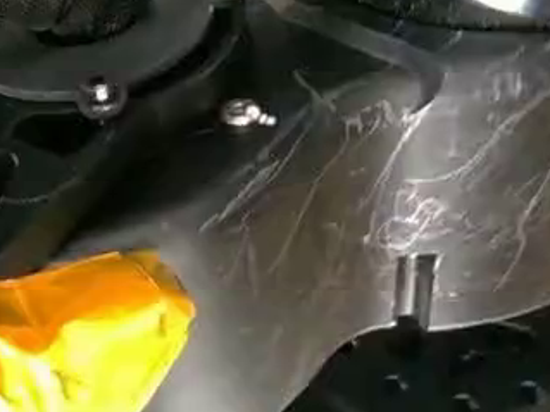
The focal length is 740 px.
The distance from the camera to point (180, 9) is 0.14 m.
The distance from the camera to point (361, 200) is 0.16 m.
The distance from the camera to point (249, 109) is 0.14 m.
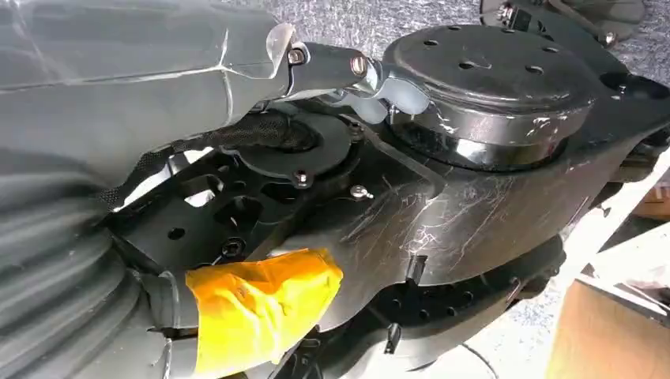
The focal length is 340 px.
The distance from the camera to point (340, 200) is 0.14 m.
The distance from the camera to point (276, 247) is 0.13 m.
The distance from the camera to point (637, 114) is 0.19 m.
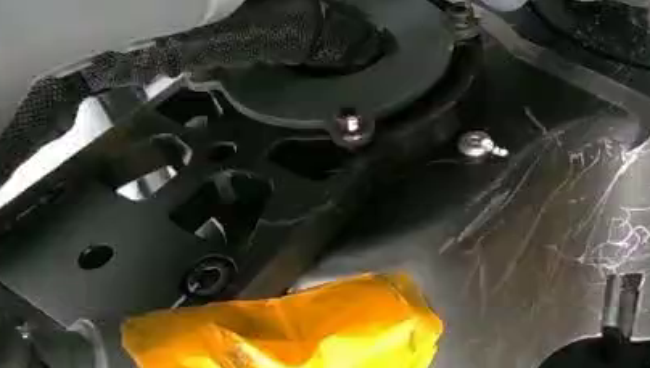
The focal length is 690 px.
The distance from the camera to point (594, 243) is 0.15 m.
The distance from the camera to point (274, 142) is 0.14 m.
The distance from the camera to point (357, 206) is 0.13 m.
